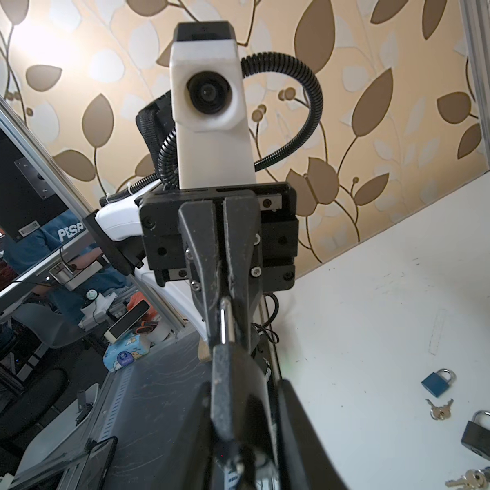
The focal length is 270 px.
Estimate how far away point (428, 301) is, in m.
0.517
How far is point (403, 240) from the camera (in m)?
0.678
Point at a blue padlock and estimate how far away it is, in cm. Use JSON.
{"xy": [437, 382], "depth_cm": 40.2}
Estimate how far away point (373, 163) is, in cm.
74.6
